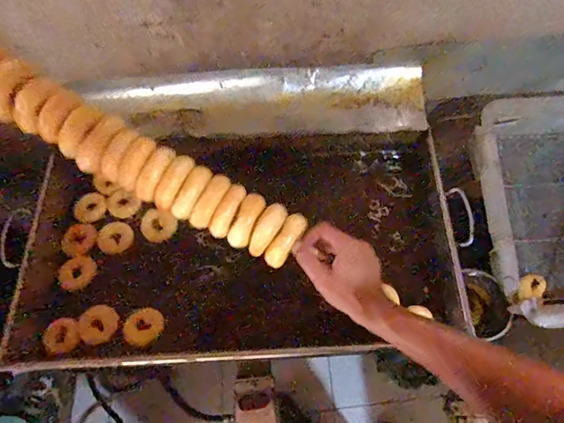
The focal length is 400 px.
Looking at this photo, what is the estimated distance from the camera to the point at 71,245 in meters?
0.893

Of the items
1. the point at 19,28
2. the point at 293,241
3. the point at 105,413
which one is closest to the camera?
the point at 293,241

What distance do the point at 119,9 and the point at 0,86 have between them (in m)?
0.352

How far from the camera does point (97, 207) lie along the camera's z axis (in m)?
0.935

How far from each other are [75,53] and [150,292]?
0.506 metres

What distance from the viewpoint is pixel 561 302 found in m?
0.791

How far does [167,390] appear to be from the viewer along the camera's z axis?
1.502m

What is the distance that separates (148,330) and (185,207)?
431mm

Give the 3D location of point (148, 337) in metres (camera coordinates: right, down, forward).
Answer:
(-0.269, 0.257, 0.830)

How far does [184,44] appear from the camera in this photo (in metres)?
0.803

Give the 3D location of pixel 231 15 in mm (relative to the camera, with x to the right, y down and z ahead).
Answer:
(-95, -376, 770)

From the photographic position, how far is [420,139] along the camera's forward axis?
34.48 inches

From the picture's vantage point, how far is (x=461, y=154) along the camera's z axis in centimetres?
86.9

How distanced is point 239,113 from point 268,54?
0.154 metres

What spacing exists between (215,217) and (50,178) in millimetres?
563

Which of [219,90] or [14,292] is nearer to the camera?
[14,292]

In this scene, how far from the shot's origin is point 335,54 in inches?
33.75

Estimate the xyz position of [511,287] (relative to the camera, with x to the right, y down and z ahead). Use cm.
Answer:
(47.0, 15.6, 78.4)

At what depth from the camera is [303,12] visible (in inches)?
30.26

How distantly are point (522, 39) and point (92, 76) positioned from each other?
0.932 m

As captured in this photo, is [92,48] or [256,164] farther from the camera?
[256,164]

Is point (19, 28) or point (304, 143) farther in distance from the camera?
point (304, 143)

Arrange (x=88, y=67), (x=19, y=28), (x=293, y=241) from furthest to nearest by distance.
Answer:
(x=88, y=67), (x=19, y=28), (x=293, y=241)
